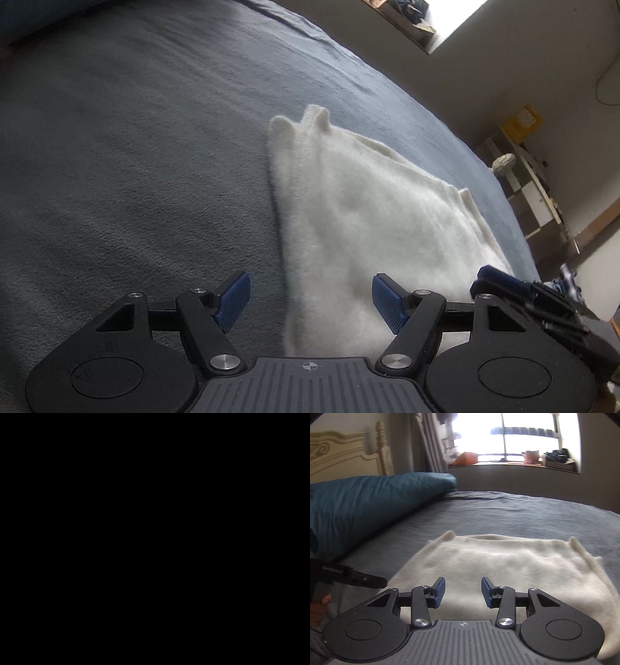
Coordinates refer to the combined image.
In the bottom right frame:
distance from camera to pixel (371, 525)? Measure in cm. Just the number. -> 45.6
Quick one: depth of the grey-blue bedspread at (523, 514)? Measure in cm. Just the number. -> 51.2
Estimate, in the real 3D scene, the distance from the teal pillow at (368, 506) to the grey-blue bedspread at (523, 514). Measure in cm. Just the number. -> 59.7
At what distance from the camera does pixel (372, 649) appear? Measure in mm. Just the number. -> 33
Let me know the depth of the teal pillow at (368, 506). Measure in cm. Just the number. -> 44.7
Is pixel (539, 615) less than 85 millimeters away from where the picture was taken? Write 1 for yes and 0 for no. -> 1
